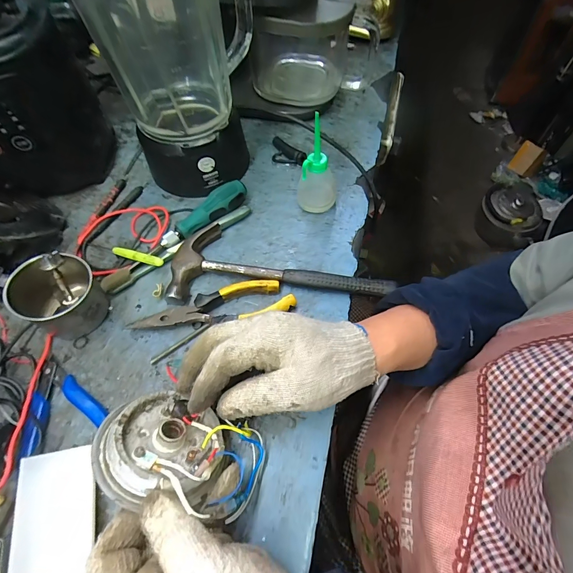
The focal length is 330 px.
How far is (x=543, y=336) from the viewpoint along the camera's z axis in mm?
251

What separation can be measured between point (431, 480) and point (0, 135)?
0.534 metres

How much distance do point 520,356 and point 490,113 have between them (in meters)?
2.356

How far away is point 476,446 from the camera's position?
0.254 meters

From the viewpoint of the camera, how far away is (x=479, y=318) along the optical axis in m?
0.318

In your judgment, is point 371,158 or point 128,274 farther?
point 371,158

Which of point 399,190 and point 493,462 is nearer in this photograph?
point 493,462

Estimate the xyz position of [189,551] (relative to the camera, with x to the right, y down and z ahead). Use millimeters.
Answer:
(-56, 154, 202)

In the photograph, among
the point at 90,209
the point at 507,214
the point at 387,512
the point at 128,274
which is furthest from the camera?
the point at 507,214

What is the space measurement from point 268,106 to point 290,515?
532 millimetres

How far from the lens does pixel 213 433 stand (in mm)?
276

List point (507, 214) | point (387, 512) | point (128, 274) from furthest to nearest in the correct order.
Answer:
point (507, 214), point (128, 274), point (387, 512)

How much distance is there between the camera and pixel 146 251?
0.414m

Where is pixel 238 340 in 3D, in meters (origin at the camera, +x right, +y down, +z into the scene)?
(-0.036, 0.041, 0.262)

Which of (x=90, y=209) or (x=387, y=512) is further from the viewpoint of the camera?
(x=90, y=209)

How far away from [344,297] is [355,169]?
8.28 inches

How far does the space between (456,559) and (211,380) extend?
0.202 m

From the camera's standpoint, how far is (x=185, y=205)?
1.464ft

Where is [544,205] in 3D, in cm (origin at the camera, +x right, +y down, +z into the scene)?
(120.3, -37.5, 147.4)

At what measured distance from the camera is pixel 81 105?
1.400 feet

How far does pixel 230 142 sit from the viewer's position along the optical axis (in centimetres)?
42.9

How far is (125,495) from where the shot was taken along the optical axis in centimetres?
23.5

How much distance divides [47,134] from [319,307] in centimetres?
38.3
